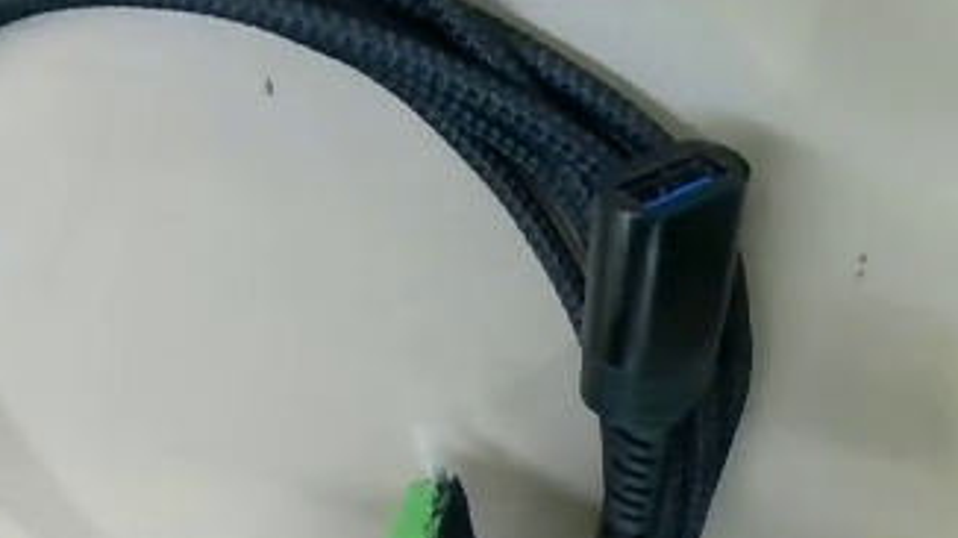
[request] How much jaw opening does the plug at (x=662, y=292) require? Use a full sentence.
[reply] The plug at (x=662, y=292) has a width of 17mm.
[request] How long does the plug at (x=662, y=292) measure from end to end? Use a full sentence.
[reply] At its longest, the plug at (x=662, y=292) measures roughly 37mm.
